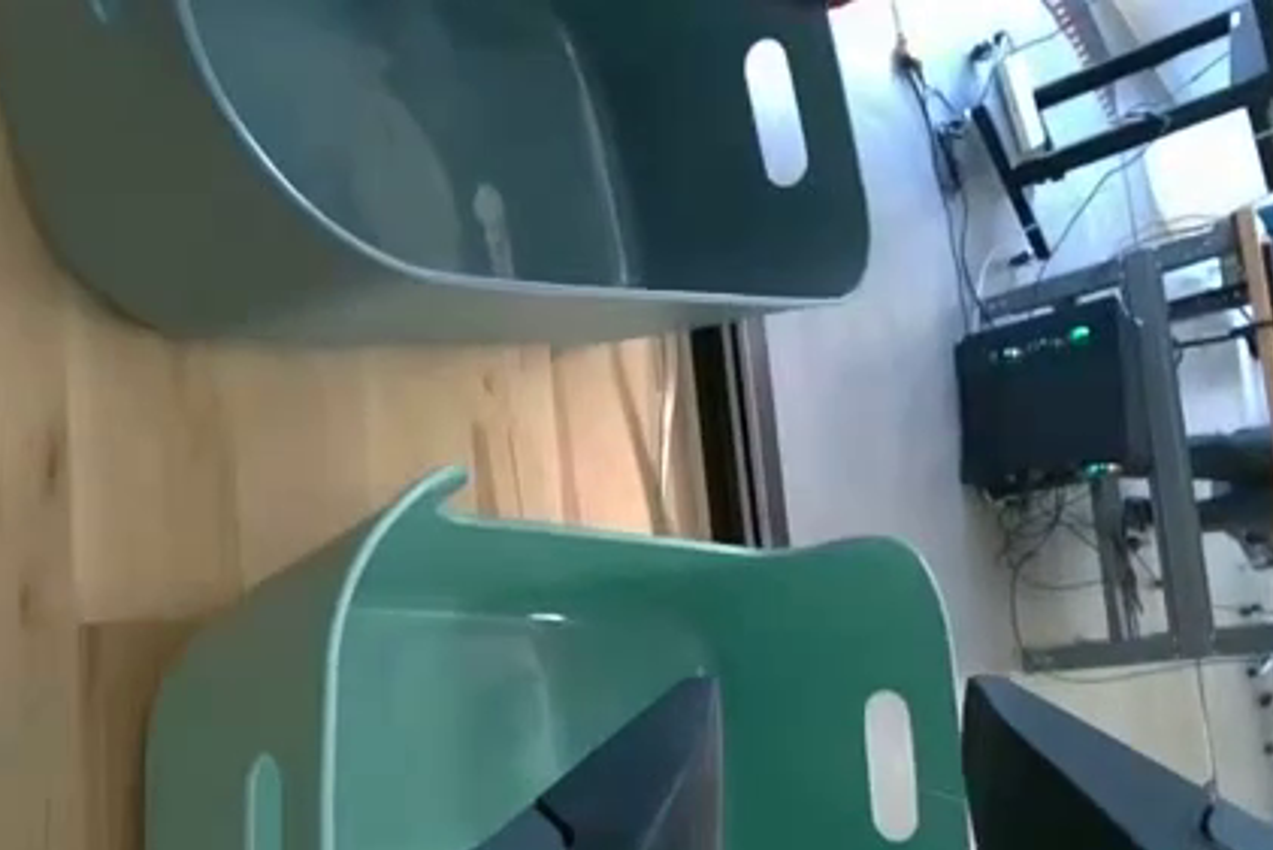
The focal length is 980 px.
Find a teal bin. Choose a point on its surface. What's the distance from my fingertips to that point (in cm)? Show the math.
Where the fingertips would meet: pixel (858, 712), depth: about 10.9 cm
Teal bin: pixel (331, 170), depth: about 33.1 cm
Forward = object depth - fingertip depth = 33.1 - 10.9 = 22.2 cm
Right of the fingertips: about -15.8 cm
Down from the fingertips: about -14.6 cm
Straight-line distance = sqrt(forward^2 + right^2 + down^2) = sqrt(22.2^2 + (-15.8)^2 + (-14.6)^2) = 30.9 cm
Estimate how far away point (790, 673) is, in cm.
43.0
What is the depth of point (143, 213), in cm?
22.3
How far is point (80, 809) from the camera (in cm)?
24.8
